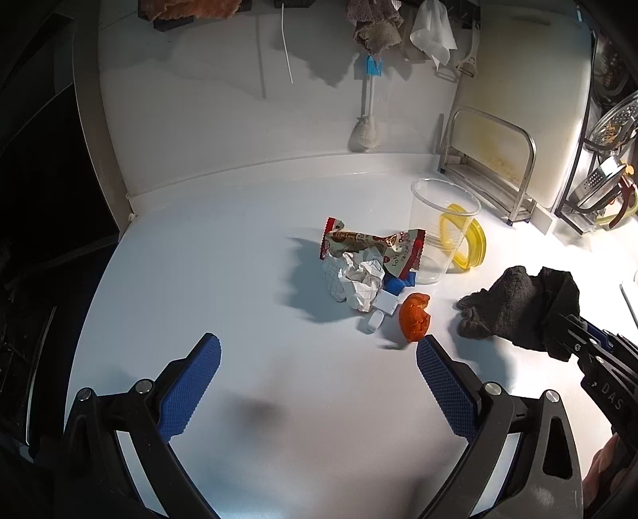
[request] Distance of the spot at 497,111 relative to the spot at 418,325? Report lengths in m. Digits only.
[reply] 0.419
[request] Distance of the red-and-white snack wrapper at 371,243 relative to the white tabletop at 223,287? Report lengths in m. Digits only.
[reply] 0.155
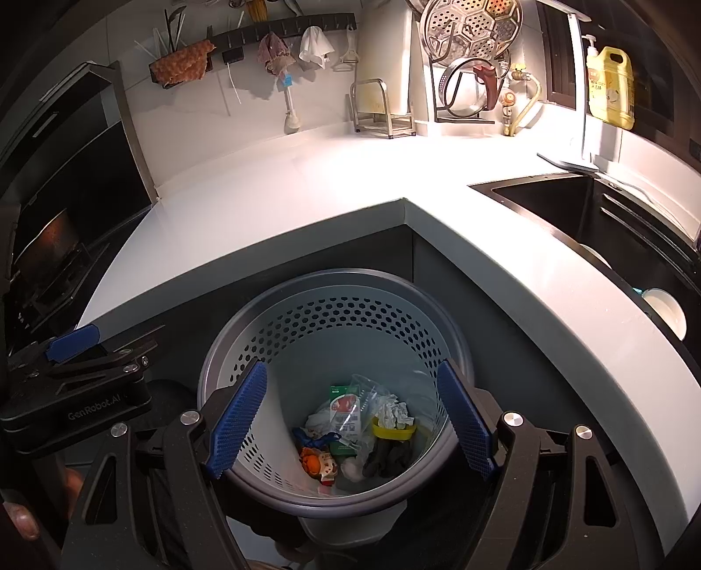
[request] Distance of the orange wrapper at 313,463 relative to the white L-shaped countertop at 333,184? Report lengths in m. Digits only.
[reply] 0.414
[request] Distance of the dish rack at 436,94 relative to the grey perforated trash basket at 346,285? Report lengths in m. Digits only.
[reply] 0.556
